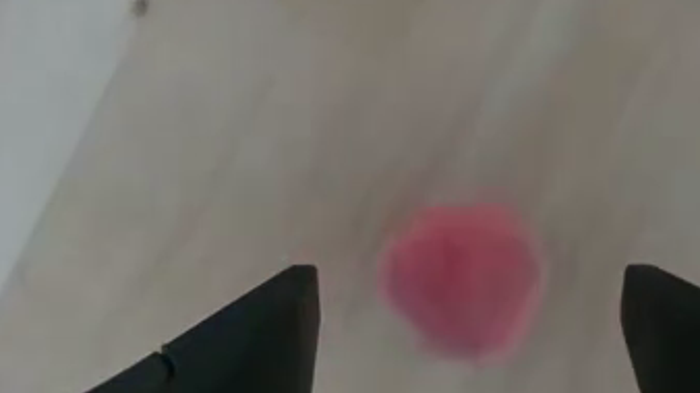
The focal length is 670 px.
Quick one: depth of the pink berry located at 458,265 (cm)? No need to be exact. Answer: 14cm
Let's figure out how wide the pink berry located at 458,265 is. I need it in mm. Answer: 34mm
